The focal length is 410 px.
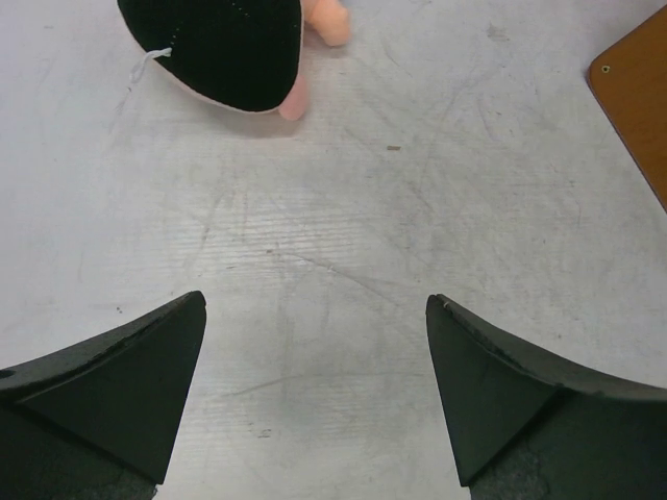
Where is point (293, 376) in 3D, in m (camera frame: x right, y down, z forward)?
(-0.027, 0.088, 0.296)

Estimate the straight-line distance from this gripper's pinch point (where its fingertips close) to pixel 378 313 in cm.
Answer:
16.2

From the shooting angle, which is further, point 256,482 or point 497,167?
point 497,167

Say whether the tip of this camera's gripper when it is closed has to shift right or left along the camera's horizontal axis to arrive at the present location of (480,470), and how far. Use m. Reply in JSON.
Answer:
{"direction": "right", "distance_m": 0.041}

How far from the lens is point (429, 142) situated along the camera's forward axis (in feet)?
1.040

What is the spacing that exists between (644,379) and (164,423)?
0.361 meters

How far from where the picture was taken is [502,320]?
12.29 inches

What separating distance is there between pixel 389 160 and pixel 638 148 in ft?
0.652

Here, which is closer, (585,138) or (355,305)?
(355,305)

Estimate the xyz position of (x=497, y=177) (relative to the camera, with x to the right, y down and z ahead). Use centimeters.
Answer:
(13.0, -6.0, 32.0)

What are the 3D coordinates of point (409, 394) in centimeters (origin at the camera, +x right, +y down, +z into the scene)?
(5.7, 10.3, 30.2)

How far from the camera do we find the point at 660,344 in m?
0.321

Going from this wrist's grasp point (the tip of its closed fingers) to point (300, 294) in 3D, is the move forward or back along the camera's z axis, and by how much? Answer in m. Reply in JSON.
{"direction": "forward", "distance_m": 0.151}

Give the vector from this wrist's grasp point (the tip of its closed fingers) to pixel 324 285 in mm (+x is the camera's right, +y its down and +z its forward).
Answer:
(0, 6, 153)

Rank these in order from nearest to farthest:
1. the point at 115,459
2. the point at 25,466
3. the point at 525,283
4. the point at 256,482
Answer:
1. the point at 25,466
2. the point at 115,459
3. the point at 256,482
4. the point at 525,283

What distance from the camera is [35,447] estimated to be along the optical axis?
0.215 ft

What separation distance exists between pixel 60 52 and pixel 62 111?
1.76 inches

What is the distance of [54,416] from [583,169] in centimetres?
37.1

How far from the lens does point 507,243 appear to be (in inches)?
12.47

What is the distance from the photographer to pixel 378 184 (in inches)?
12.25

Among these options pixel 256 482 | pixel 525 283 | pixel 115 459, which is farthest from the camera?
pixel 525 283

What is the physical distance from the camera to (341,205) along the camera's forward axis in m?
0.308

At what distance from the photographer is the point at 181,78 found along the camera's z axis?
9.57 inches

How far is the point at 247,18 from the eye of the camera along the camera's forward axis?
22.3cm

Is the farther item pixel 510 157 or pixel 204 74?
pixel 510 157

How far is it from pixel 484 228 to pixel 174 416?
0.264 meters

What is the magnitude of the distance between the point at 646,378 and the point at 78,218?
17.61 inches
